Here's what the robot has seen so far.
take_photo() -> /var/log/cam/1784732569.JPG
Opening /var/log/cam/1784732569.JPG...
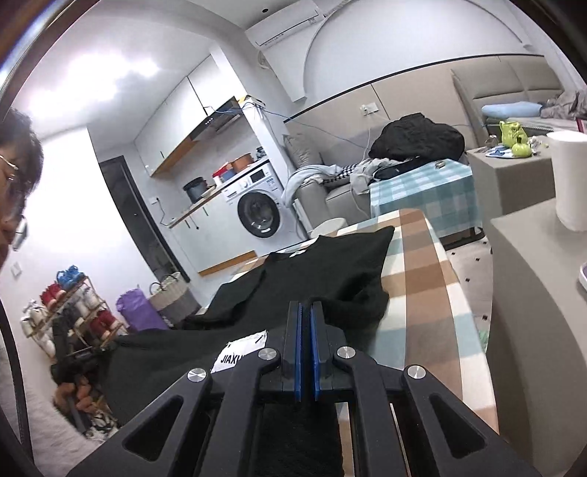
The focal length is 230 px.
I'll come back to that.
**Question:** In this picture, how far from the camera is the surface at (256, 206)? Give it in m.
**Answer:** 2.73 m

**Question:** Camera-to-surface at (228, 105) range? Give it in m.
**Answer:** 2.55 m

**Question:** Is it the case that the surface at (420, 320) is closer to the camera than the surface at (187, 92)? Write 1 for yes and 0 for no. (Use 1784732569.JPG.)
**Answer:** 1

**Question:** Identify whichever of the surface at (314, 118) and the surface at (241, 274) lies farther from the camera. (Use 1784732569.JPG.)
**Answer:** The surface at (314, 118)

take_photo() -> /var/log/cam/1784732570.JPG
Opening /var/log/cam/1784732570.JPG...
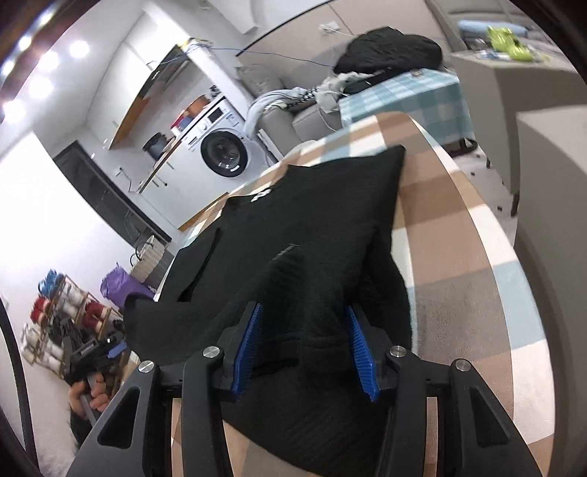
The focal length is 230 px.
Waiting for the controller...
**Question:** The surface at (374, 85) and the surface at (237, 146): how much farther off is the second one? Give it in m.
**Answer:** 0.91 m

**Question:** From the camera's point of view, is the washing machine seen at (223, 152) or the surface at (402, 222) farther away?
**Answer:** The washing machine seen at (223, 152)

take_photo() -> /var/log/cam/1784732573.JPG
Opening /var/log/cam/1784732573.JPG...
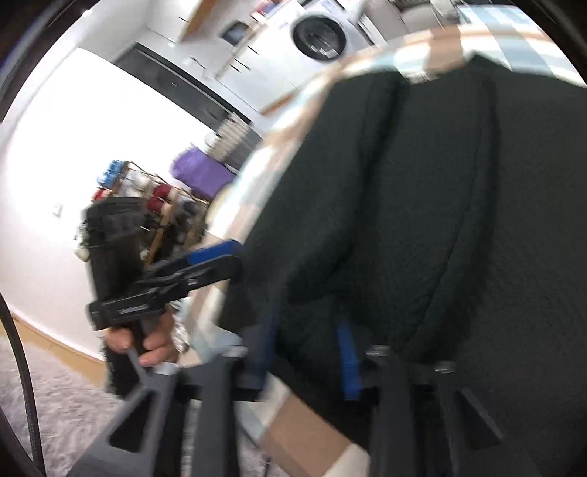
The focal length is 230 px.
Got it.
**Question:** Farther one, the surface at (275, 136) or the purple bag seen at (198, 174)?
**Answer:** The purple bag seen at (198, 174)

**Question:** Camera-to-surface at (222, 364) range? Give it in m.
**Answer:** 0.06 m

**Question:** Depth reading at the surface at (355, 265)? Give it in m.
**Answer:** 0.13 m

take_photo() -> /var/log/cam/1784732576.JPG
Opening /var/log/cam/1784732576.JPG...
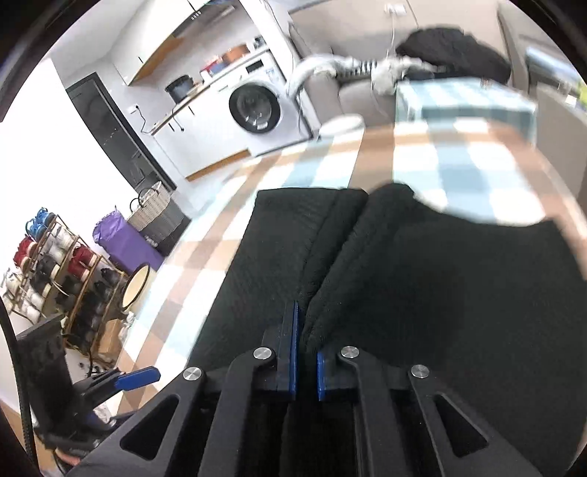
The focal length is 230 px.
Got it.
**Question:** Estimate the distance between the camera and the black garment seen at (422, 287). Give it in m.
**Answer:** 0.13 m

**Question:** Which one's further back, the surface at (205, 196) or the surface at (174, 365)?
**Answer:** The surface at (205, 196)

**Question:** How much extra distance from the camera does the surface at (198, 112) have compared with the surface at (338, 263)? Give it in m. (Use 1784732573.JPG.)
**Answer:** 2.82 m

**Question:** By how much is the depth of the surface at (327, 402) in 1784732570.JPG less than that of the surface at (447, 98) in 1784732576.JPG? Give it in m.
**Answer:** 0.53 m

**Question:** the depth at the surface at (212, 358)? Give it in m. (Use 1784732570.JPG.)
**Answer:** 0.07 m

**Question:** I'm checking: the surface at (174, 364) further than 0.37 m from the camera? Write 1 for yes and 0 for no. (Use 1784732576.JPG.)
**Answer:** 0

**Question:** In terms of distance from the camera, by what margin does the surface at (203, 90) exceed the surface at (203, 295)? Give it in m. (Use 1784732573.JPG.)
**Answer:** 2.54 m

